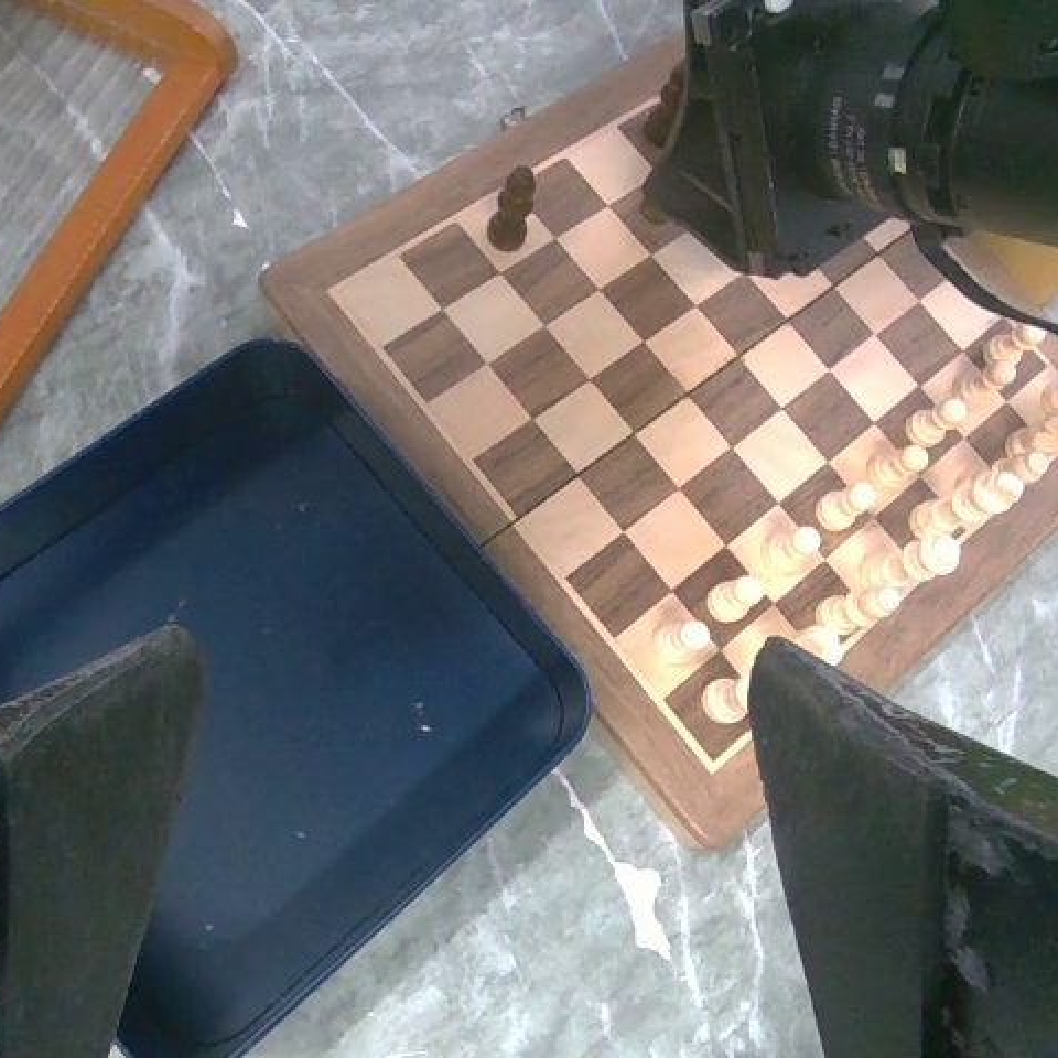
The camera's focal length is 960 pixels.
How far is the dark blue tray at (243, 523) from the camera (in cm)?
34.1
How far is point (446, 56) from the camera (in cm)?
45.7
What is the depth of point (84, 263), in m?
0.378
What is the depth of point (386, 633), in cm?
37.5
